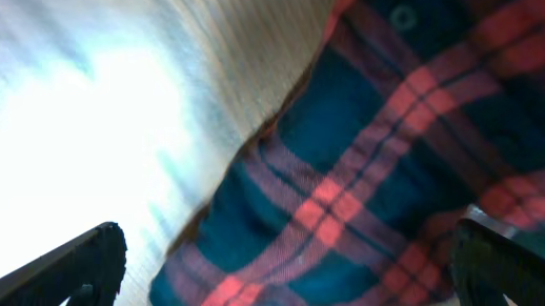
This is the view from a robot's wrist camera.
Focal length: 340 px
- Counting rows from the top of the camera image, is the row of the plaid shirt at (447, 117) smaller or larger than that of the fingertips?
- The row number is smaller for the plaid shirt at (447, 117).
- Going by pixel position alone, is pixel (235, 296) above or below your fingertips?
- In the shot, pixel (235, 296) is below the fingertips.
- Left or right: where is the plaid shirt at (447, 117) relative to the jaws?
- The plaid shirt at (447, 117)? right.
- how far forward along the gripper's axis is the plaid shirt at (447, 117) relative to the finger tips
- Looks like 0.089 m.
